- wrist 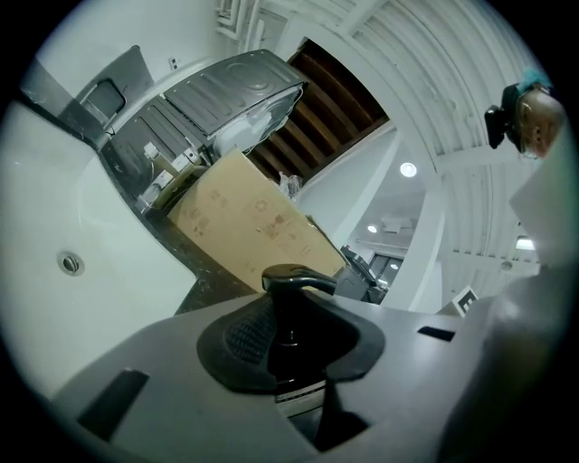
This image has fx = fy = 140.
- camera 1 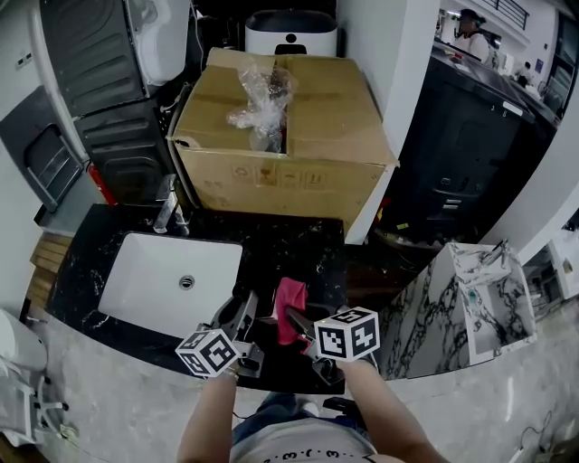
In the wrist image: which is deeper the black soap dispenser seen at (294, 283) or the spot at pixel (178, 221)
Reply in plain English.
Between the black soap dispenser seen at (294, 283) and the spot at pixel (178, 221), the greater distance from the camera belongs to the spot at pixel (178, 221).

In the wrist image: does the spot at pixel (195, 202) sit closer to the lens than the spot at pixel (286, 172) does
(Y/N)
Y

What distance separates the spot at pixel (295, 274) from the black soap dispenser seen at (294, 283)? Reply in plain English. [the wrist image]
Going straight from the spot at pixel (295, 274) to the black soap dispenser seen at (294, 283) covers 0.7 centimeters.

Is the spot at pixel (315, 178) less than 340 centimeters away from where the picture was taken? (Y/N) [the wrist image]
Y

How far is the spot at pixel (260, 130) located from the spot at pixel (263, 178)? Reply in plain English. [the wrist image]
The distance of the spot at pixel (260, 130) from the spot at pixel (263, 178) is about 70.7 centimeters.

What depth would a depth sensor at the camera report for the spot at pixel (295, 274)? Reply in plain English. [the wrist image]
From the lens, the spot at pixel (295, 274) is about 9.5 centimeters away.

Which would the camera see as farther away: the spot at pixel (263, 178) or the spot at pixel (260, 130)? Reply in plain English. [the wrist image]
Between the spot at pixel (260, 130) and the spot at pixel (263, 178), the one that lies farther from the camera is the spot at pixel (260, 130).

